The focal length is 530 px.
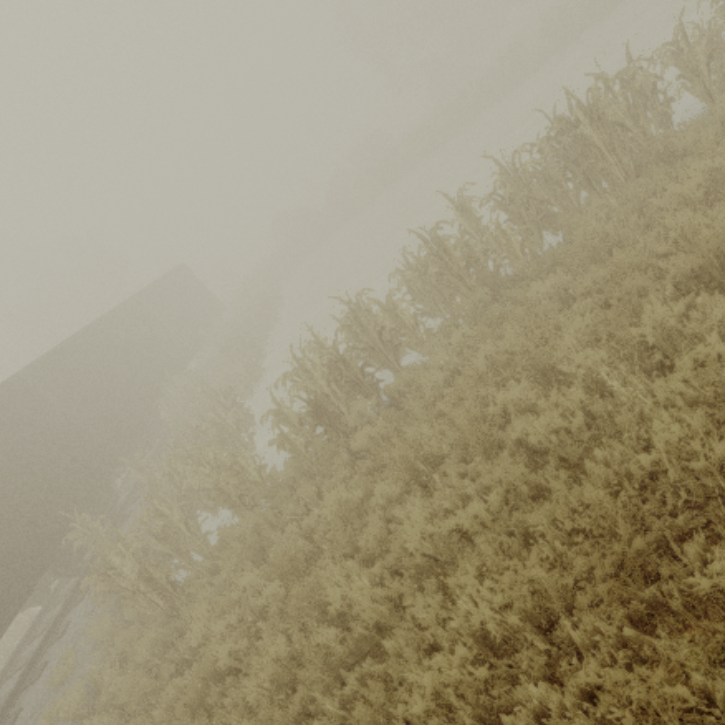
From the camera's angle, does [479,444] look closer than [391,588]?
No

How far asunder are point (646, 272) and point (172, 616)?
350 inches

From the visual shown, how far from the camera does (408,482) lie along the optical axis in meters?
6.94

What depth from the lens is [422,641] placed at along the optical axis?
460 centimetres

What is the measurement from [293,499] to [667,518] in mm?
5934

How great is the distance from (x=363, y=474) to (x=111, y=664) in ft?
18.8

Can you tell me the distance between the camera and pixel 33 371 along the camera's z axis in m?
15.0

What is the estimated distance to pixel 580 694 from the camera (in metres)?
3.44

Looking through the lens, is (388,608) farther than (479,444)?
No

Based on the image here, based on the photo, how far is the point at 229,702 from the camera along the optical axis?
5.56m

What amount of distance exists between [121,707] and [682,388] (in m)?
8.79

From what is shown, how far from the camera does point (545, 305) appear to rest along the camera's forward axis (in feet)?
24.2

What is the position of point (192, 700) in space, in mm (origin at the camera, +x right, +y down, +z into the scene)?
(-2128, 4244, 6047)

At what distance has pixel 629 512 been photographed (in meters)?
4.25

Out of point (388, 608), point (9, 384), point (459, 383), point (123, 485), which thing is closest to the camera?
point (388, 608)

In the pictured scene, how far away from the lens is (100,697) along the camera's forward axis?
24.6 ft

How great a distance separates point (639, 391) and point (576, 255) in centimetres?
318

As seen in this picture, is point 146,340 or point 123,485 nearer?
point 123,485

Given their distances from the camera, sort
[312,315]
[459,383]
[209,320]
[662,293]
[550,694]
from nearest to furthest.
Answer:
[550,694] → [662,293] → [459,383] → [312,315] → [209,320]

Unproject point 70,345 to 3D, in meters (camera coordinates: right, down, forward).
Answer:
(-9.66, -0.52, 17.03)

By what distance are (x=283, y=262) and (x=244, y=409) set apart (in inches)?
1020

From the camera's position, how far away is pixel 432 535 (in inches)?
228

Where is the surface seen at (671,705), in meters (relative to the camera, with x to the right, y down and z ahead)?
(1.72, 1.92, 2.86)
